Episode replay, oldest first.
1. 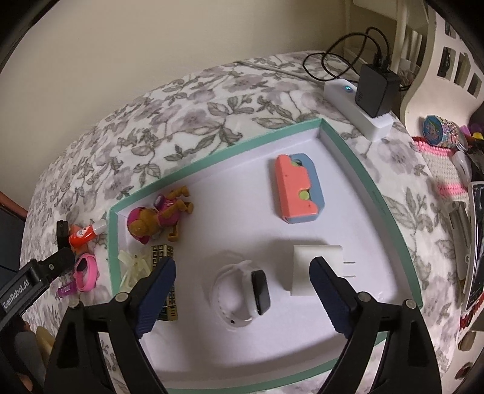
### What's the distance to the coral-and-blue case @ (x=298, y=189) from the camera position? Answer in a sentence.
The coral-and-blue case @ (x=298, y=189) lies at roughly 164 millimetres from the camera.

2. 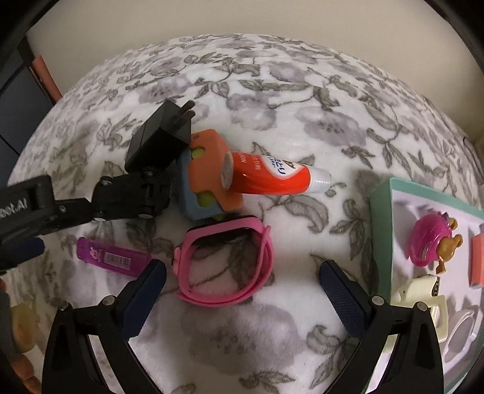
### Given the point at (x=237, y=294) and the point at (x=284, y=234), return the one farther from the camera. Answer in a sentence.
In terms of distance to the camera, between the point at (x=237, y=294) and the point at (x=284, y=234) the larger belongs to the point at (x=284, y=234).

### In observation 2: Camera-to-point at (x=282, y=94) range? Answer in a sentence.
The z-distance from the camera to the point at (x=282, y=94) is 172 millimetres.

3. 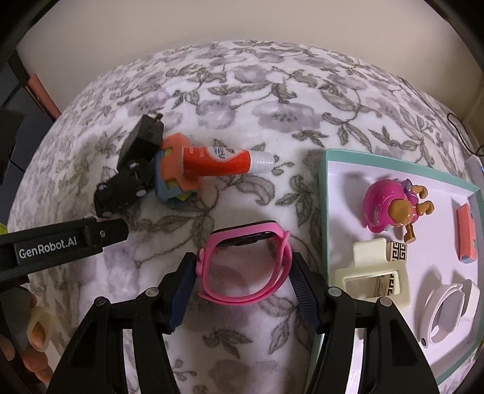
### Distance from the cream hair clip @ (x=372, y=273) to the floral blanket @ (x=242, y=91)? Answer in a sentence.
Between the floral blanket @ (x=242, y=91) and the cream hair clip @ (x=372, y=273), the distance is 238 millimetres.

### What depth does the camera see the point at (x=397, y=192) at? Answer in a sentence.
The point at (x=397, y=192) is at a depth of 94 millimetres.

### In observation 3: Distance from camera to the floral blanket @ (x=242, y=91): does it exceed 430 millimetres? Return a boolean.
False

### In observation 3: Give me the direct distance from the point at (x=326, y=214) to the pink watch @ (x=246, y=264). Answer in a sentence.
The direct distance between the point at (x=326, y=214) and the pink watch @ (x=246, y=264) works out to 66 millimetres.

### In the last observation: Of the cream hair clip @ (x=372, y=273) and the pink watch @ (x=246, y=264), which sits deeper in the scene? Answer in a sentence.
Of the pair the cream hair clip @ (x=372, y=273) and the pink watch @ (x=246, y=264), the one farther out is the pink watch.

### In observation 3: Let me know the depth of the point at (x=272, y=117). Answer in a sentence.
The z-distance from the camera to the point at (x=272, y=117) is 182 millimetres.

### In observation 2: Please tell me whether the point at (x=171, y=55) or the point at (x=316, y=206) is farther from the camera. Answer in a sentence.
Between the point at (x=171, y=55) and the point at (x=316, y=206), the object deeper in the scene is the point at (x=171, y=55).

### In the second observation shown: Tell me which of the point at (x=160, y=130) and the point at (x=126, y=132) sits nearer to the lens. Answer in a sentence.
Looking at the point at (x=160, y=130) and the point at (x=126, y=132), what sits nearer the lens is the point at (x=160, y=130).

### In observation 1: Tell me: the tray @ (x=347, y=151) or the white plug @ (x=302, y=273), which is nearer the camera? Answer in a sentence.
Of the tray @ (x=347, y=151) and the white plug @ (x=302, y=273), nearest the camera position is the white plug.

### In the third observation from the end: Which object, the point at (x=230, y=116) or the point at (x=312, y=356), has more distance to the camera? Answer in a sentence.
Between the point at (x=230, y=116) and the point at (x=312, y=356), the more distant from the lens is the point at (x=230, y=116).

